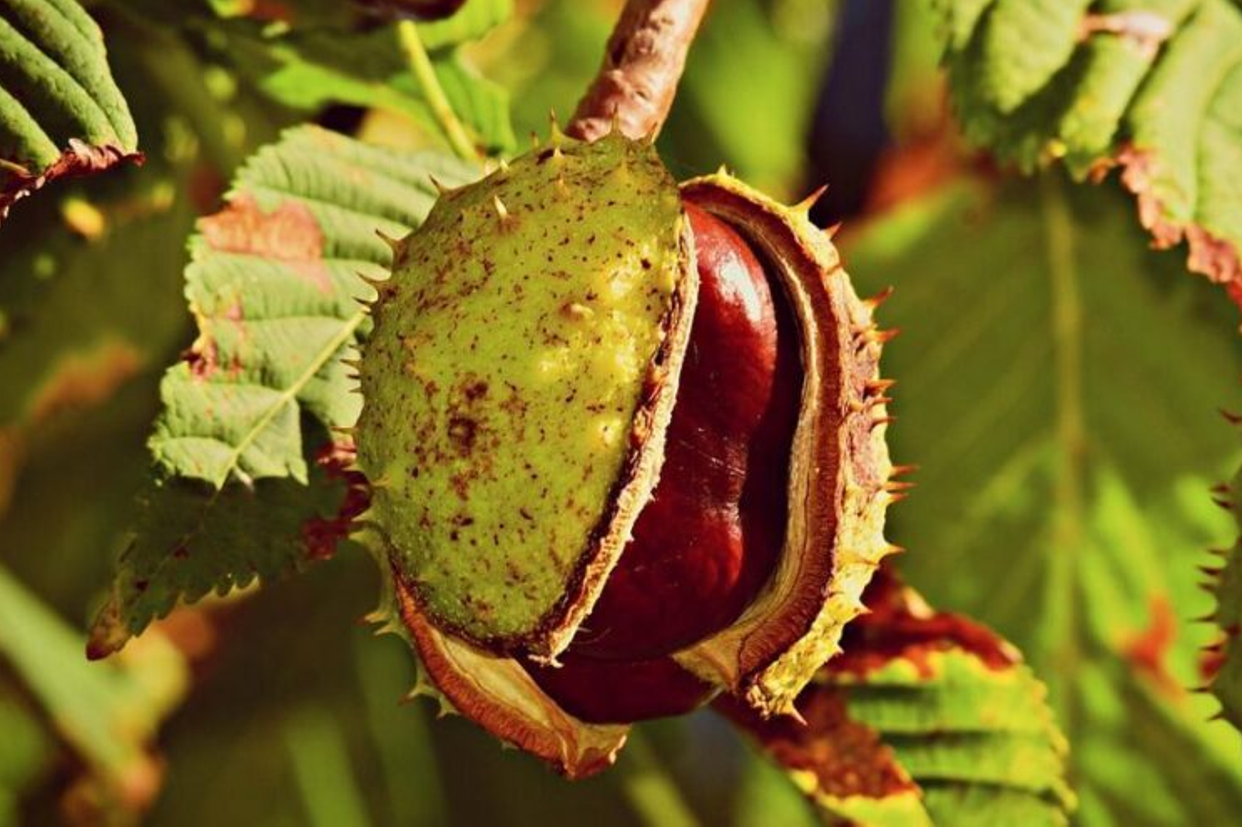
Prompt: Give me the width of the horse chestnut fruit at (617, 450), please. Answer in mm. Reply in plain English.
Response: Approximately 49 mm.

